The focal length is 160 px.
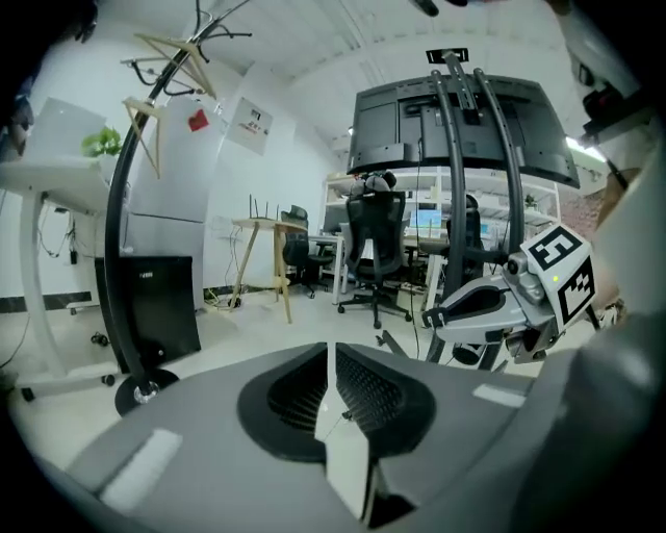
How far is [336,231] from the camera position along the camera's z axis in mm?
2504

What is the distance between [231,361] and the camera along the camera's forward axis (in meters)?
0.61

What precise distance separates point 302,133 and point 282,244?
6.113ft

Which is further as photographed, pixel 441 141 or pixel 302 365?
pixel 441 141

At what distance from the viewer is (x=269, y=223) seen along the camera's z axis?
936 millimetres

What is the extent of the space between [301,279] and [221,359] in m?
1.55

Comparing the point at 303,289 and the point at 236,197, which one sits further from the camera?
the point at 303,289

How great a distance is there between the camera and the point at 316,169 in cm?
253.6

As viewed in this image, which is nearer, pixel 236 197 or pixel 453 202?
pixel 453 202

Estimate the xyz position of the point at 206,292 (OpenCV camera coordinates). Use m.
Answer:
(-1.165, 0.235, 1.232)

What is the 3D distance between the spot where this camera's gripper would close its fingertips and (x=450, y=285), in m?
0.49

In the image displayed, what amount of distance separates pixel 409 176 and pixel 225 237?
261.8cm

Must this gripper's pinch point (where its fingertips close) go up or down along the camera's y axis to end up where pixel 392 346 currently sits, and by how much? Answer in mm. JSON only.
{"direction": "down", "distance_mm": 372}

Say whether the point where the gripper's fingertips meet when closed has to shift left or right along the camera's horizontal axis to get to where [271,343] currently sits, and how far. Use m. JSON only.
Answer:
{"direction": "left", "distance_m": 0.362}

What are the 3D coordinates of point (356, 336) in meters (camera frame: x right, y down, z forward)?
(0.171, 0.481, 1.019)

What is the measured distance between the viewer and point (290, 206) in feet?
6.87

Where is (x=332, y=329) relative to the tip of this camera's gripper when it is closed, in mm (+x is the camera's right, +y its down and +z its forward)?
(-1, 404, 989)

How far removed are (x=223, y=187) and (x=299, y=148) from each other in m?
1.48

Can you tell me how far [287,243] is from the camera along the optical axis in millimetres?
1924

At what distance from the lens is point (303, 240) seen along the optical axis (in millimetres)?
2211

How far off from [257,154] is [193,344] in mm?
1843

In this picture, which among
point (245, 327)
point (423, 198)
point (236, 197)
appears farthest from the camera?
point (423, 198)

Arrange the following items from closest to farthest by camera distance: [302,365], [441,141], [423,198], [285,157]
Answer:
[302,365], [441,141], [285,157], [423,198]

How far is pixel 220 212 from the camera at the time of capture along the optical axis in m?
1.26

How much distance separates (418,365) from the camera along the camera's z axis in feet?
0.22

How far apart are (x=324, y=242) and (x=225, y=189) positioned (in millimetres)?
1376

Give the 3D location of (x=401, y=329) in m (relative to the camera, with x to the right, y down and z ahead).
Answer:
(0.559, 0.504, 1.153)
